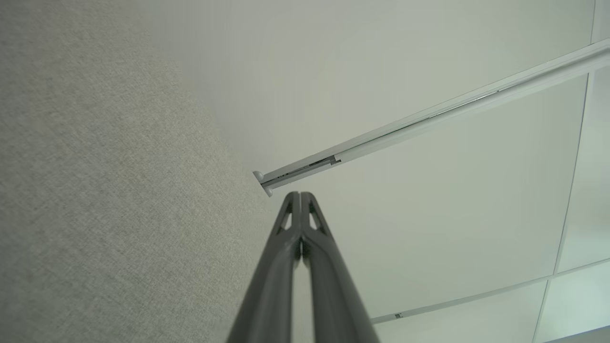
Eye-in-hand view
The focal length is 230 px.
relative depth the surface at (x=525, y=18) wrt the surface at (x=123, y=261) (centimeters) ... 37
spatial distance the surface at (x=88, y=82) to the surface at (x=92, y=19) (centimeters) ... 8
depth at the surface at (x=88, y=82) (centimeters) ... 18
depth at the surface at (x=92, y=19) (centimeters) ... 21
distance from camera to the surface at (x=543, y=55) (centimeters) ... 56
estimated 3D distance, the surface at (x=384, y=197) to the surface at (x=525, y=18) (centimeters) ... 60
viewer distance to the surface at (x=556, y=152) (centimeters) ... 67
